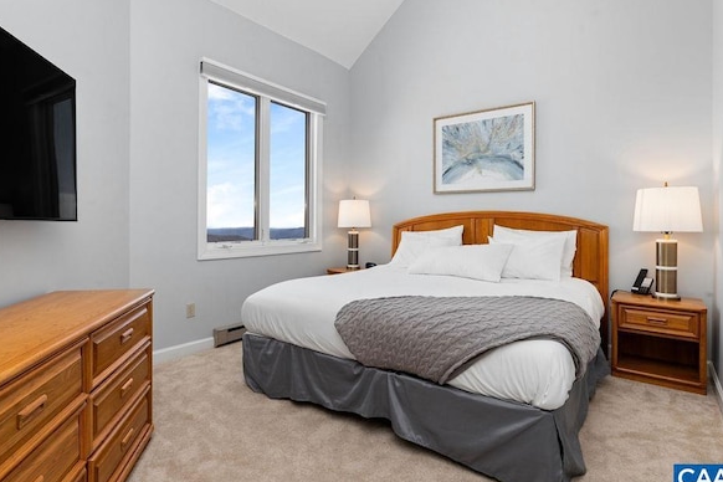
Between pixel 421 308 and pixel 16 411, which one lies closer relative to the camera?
pixel 16 411

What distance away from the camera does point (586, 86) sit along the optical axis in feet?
11.1

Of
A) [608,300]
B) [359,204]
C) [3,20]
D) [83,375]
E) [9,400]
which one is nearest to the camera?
[9,400]

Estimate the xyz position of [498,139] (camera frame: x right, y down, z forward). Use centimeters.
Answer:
(123, -90, 378)

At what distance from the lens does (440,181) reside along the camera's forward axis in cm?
415

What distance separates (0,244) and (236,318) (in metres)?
2.05

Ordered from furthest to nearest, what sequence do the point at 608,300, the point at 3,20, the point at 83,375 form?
the point at 608,300, the point at 3,20, the point at 83,375

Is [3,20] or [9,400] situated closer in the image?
[9,400]

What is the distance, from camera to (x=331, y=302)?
2.32 metres

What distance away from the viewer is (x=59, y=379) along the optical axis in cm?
127

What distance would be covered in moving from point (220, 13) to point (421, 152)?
218 cm

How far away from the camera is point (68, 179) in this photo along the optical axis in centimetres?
212

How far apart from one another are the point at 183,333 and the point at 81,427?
1968 millimetres

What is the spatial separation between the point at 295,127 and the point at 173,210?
169 cm

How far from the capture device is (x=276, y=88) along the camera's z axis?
3961mm

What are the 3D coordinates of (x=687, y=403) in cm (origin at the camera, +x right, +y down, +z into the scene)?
(190, 94, 247)

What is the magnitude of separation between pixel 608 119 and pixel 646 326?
1.59 metres

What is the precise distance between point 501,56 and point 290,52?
199 cm

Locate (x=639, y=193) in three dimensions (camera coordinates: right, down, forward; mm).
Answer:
(1932, -332, 2946)

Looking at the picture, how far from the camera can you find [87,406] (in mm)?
1430

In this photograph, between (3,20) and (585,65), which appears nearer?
(3,20)

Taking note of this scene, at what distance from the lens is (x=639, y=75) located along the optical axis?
316 cm

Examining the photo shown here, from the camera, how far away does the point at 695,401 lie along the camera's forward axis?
248 cm
